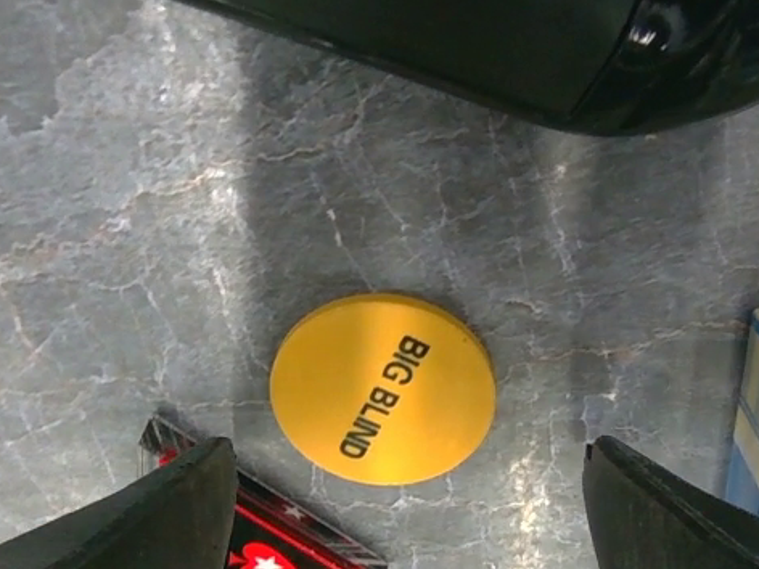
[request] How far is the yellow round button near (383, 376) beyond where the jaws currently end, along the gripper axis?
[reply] 0.3 in
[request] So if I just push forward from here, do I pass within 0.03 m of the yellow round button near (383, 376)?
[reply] Yes
